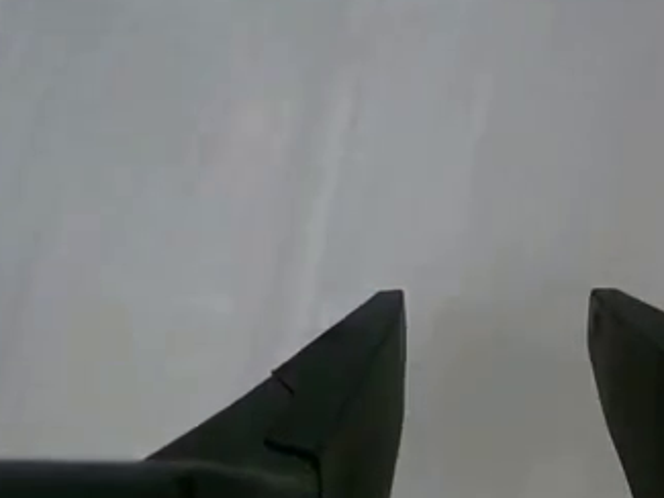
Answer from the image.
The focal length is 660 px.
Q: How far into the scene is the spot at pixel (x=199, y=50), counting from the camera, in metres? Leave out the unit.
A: 0.245
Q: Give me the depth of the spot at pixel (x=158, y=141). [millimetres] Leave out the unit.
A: 241
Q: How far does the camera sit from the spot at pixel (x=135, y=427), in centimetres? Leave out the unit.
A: 22.6
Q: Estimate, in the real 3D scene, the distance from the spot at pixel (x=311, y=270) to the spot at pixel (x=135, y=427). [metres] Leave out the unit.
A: 0.074
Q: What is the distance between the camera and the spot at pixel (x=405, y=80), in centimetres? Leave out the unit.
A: 23.0
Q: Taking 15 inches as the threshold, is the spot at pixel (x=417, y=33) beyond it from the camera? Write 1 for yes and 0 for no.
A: 0
